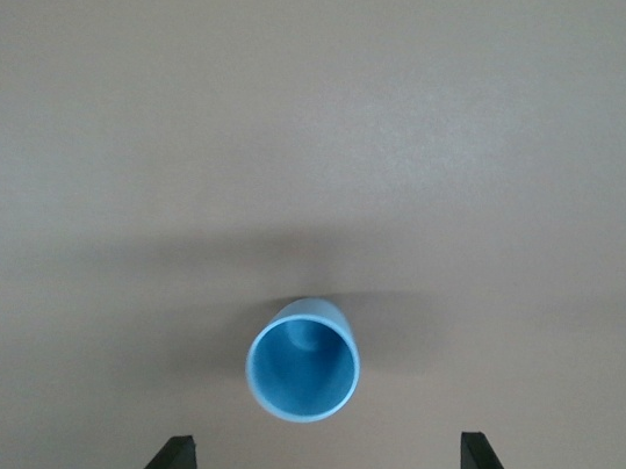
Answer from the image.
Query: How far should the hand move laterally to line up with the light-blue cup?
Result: 3.7 cm to the left.
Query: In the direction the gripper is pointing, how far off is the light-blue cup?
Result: 23.6 cm.
